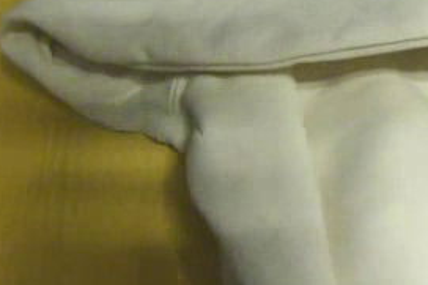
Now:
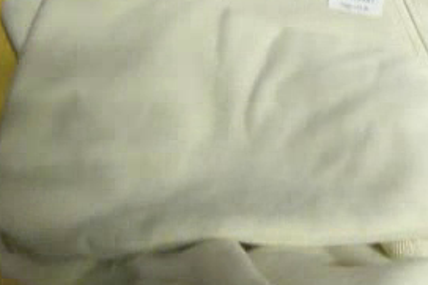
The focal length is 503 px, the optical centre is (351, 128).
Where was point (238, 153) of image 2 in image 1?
out of view
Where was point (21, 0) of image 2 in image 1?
out of view
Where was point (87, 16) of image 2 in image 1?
out of view
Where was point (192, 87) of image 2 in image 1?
out of view
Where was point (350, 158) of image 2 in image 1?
out of view
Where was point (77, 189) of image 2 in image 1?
out of view
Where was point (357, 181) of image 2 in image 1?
out of view
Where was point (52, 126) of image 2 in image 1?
out of view
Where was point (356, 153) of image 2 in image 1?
out of view
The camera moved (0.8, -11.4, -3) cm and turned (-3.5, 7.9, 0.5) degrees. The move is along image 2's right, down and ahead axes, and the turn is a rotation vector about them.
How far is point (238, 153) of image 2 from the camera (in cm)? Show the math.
Same point in image 1: out of view, so can't triangulate
Estimated depth ≈ 24.6 cm
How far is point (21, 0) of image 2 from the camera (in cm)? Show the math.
Same point in image 1: out of view, so can't triangulate
Estimated depth ≈ 27.2 cm
